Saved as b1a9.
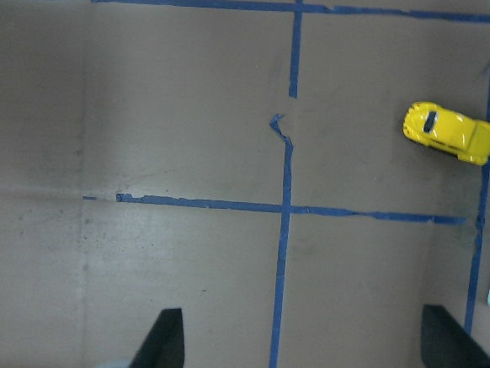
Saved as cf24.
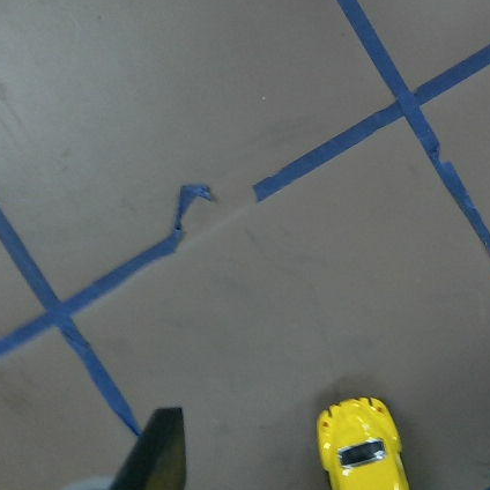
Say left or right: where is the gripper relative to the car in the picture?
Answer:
left
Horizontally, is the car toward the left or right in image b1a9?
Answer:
right
